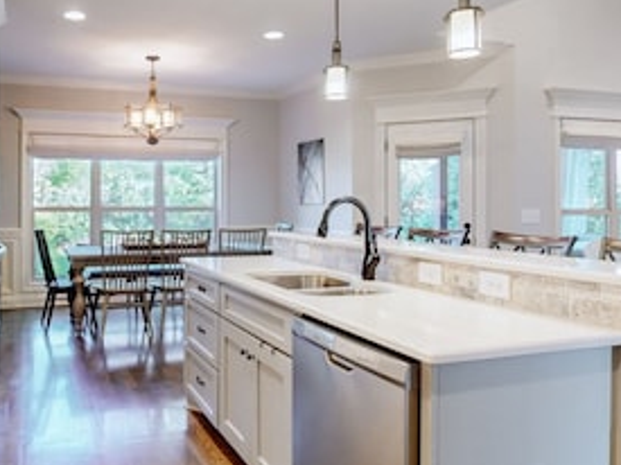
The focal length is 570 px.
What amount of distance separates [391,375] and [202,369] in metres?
1.65

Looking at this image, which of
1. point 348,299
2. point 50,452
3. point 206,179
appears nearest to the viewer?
point 348,299

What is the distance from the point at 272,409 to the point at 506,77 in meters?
4.13

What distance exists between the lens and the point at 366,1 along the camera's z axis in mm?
3972

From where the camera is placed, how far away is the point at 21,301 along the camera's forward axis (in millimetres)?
5844

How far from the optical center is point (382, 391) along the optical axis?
160cm

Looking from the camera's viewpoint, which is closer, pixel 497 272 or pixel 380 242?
pixel 497 272

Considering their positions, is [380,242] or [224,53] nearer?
[380,242]

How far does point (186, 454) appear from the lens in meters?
2.74

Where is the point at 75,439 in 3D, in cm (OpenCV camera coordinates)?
(-121, 106, 279)

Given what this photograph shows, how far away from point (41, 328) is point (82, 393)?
6.15 ft

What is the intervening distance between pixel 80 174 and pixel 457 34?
496 cm

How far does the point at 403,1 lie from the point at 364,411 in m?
3.20

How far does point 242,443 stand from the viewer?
2499 millimetres

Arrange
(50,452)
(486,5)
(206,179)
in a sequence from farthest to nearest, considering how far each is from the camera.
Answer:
1. (206,179)
2. (486,5)
3. (50,452)

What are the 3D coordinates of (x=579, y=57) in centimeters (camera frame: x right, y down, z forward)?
(234, -161, 568)

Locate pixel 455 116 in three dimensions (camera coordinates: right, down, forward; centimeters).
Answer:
(124, -108, 551)

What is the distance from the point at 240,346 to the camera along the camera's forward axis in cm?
249

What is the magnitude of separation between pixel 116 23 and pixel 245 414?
3.03 meters

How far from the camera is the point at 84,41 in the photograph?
4409 millimetres

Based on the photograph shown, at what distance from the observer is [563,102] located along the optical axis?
5.61 meters

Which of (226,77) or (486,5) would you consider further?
(226,77)

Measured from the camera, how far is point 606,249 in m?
2.56
